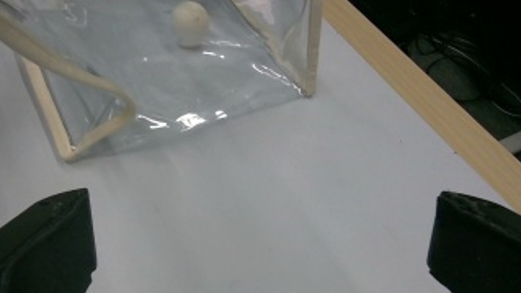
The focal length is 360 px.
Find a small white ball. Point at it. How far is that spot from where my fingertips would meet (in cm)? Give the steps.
Where the fingertips would meet: at (259, 202), depth ≈ 11.2 cm
Small white ball: at (190, 13), depth ≈ 38.4 cm
Forward = object depth - fingertip depth = 38.4 - 11.2 = 27.2 cm
Right of the fingertips ≈ -5.3 cm
Down from the fingertips ≈ -18.8 cm
Distance = √(forward² + right² + down²) = √(27.2² + (-5.3)² + (-18.8)²) = 33.5 cm
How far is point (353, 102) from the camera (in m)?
0.373
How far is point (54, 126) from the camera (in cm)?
28.6
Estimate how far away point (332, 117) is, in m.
0.356
